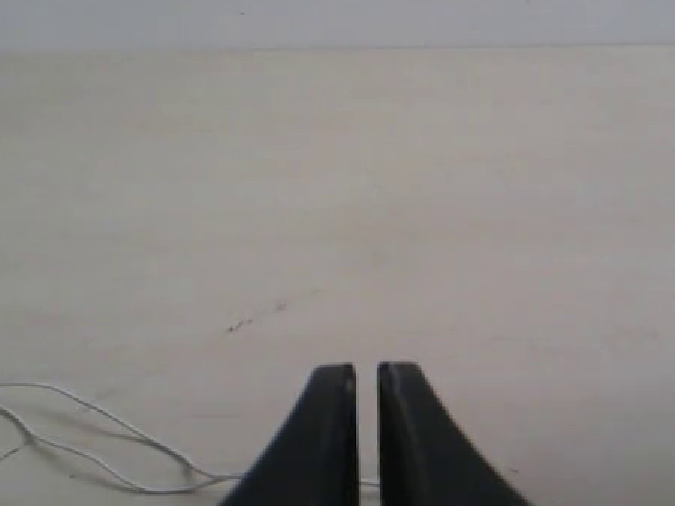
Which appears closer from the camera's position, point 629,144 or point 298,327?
point 298,327

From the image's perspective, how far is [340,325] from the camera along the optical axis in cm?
38.6

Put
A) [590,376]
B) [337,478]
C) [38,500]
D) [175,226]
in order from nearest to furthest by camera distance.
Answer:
1. [337,478]
2. [38,500]
3. [590,376]
4. [175,226]

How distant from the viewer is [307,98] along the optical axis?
0.596m

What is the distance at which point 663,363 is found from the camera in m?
0.366

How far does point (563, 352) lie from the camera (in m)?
0.371

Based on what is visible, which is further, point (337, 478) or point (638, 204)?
point (638, 204)

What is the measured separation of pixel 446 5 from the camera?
65.0 cm

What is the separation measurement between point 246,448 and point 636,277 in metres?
0.239

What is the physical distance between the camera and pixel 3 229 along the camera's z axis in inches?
17.73

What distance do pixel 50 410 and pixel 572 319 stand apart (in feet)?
0.855

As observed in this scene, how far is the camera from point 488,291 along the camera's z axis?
0.408 metres

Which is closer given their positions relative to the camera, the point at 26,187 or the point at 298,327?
the point at 298,327

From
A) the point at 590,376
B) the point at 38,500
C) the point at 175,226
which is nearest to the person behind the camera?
the point at 38,500

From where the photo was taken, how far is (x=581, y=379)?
0.357 meters

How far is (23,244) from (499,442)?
0.291 m

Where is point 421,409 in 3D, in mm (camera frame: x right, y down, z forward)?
(11, 21, 99)

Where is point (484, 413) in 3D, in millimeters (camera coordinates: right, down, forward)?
(67, 74, 341)

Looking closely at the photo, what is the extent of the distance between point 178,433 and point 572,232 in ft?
0.858

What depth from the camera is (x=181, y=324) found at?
0.387m

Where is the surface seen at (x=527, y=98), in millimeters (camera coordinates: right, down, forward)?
(157, -128, 599)

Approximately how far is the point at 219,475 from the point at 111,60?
0.450 meters

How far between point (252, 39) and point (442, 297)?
36.1cm
